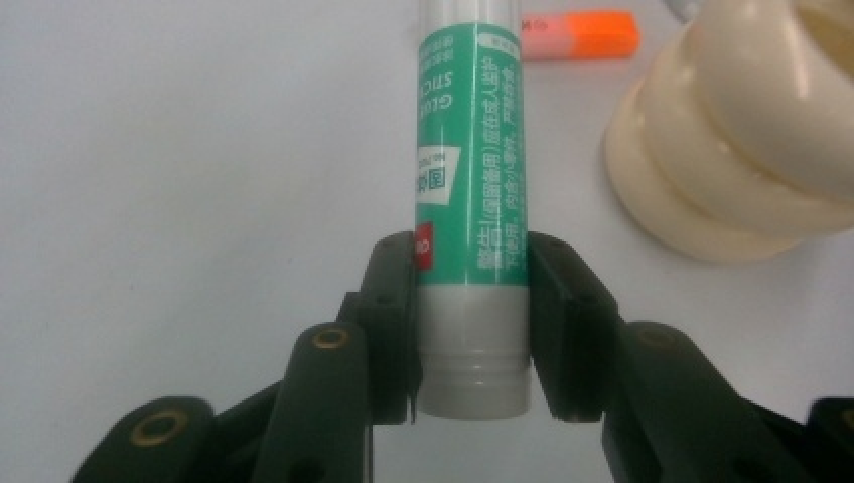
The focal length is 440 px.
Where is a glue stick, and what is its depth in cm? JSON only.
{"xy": [470, 210], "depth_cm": 8.8}
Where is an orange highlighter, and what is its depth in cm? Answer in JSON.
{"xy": [597, 35], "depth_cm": 23.3}
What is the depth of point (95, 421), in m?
0.160
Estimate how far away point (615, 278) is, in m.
0.202
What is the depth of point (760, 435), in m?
0.051
